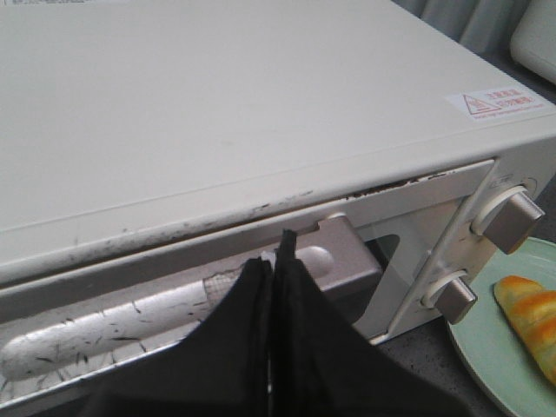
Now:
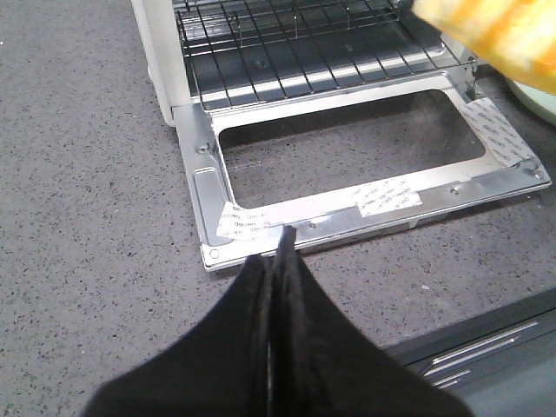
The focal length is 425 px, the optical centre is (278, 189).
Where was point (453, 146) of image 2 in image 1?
out of view
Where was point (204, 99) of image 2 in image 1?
out of view
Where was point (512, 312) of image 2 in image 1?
out of view
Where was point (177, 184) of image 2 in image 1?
out of view
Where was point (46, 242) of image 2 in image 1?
out of view
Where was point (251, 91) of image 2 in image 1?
out of view
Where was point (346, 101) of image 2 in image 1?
out of view
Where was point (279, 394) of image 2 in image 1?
on the gripper
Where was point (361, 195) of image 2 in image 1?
out of view
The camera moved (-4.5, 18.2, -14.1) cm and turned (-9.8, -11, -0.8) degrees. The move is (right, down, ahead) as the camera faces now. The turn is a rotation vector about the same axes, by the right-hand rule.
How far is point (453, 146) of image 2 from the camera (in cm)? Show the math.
Match in image 1: out of view, so can't triangulate
Estimated depth ≈ 40.2 cm
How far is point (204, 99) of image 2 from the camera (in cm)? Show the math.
Match in image 1: out of view, so can't triangulate
Estimated depth ≈ 38.4 cm
